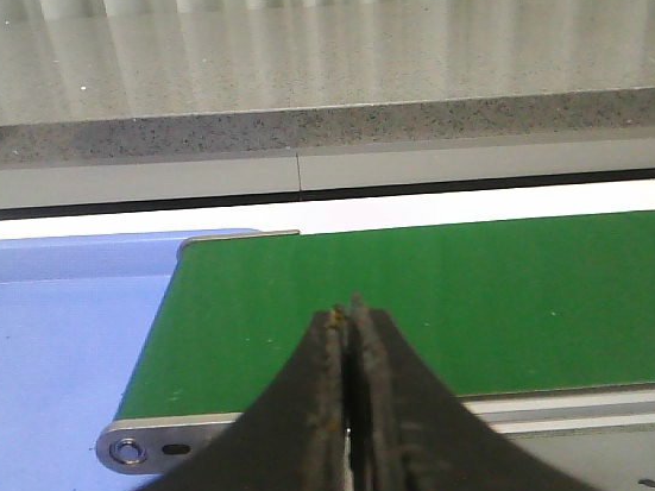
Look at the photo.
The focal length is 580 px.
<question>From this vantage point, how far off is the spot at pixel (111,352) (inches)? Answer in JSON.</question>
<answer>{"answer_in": 15.4}</answer>
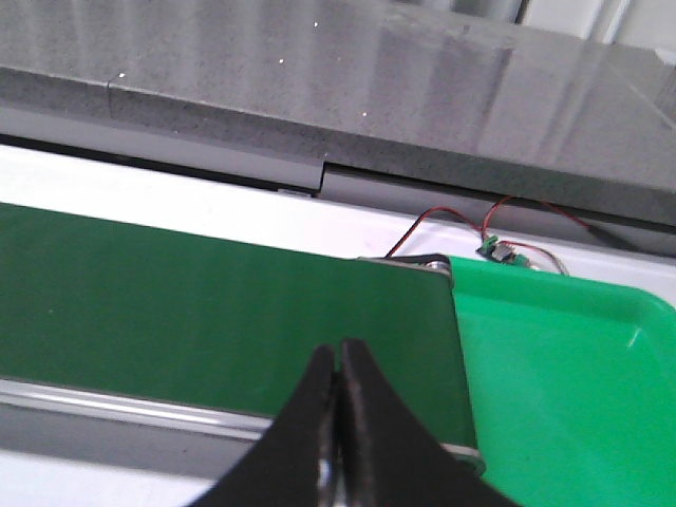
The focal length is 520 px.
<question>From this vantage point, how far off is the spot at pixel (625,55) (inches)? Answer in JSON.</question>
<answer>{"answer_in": 38.4}</answer>
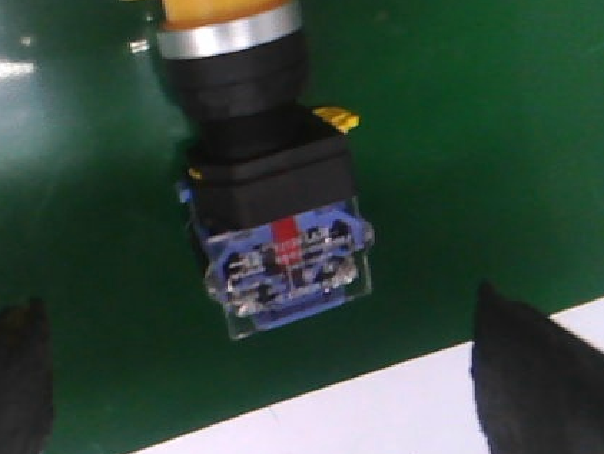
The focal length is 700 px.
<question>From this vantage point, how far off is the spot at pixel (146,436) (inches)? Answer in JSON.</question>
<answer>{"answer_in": 7.5}</answer>
